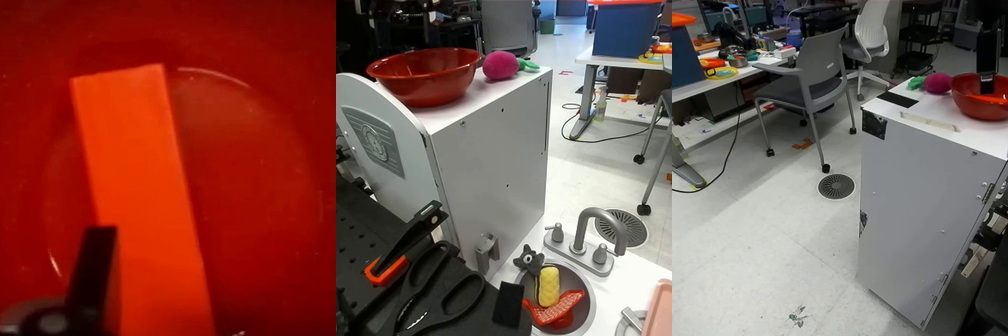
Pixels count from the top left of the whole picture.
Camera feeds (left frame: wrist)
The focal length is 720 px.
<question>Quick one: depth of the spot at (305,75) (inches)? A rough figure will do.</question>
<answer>The spot at (305,75) sits about 8 inches away.</answer>
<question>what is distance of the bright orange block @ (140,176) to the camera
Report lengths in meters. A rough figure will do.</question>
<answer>The depth is 0.21 meters.</answer>
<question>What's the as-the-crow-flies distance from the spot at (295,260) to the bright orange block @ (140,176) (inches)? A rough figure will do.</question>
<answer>Roughly 2 inches in a straight line.</answer>
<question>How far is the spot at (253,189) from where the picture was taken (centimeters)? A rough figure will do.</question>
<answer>Estimated at 22 centimeters.</answer>
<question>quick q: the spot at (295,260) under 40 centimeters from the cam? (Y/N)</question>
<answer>Y</answer>
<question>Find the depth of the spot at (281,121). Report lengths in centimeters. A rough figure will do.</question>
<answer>Maybe 22 centimeters.</answer>
